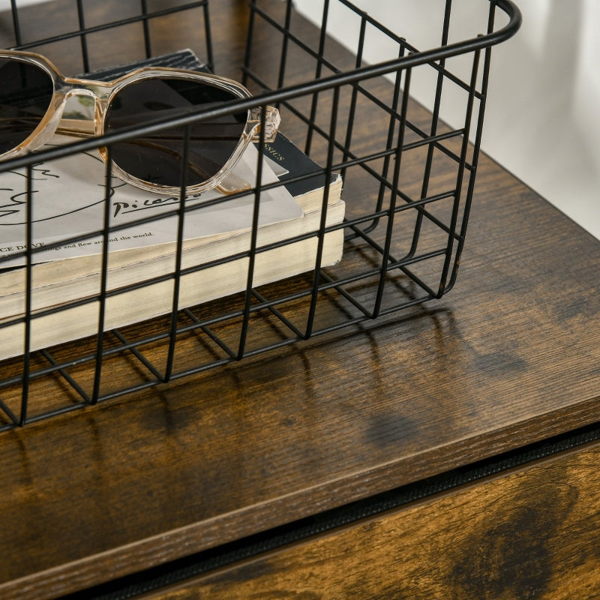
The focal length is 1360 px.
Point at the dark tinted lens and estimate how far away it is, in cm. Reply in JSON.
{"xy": [170, 142], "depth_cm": 48.0}
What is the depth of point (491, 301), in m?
0.504
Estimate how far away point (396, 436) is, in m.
0.449
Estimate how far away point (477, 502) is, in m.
0.470
